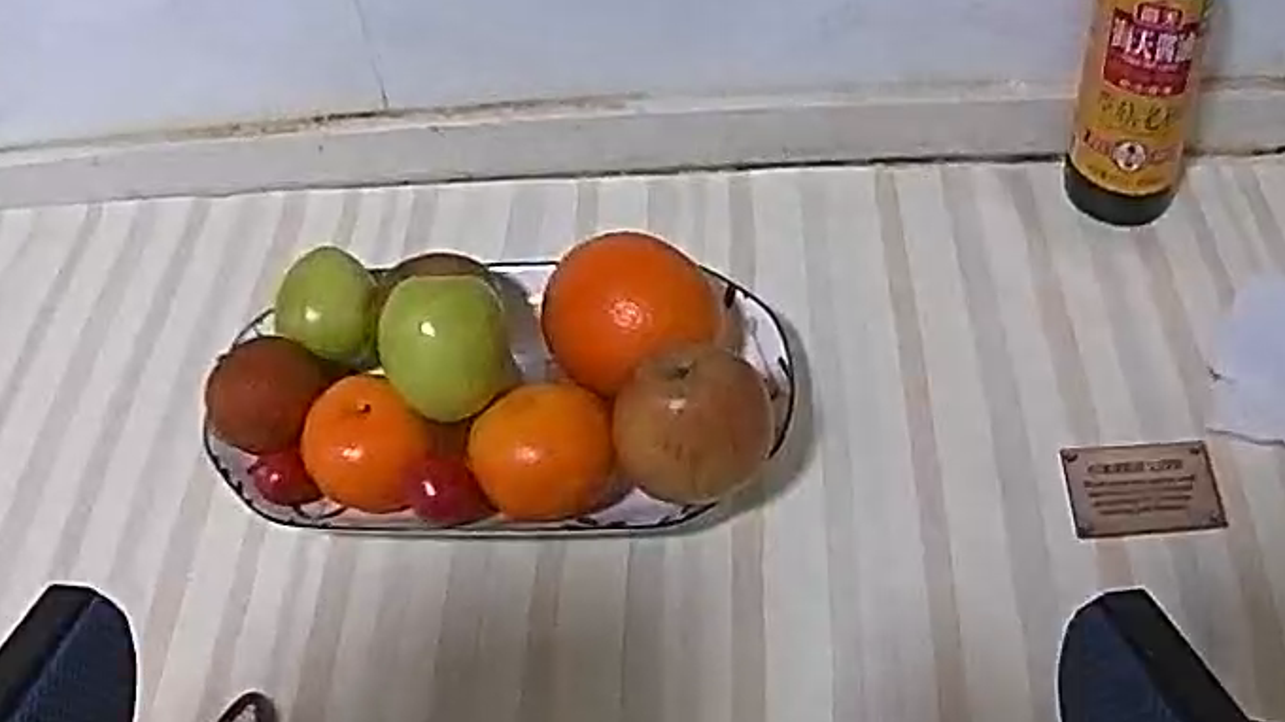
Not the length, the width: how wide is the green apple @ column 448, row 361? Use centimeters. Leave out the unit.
5.3
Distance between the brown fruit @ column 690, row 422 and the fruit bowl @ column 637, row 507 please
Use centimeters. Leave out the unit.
7.3
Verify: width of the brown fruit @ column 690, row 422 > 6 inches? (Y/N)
N
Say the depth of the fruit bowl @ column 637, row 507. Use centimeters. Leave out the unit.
49.1
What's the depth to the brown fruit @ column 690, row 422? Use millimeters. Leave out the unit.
436
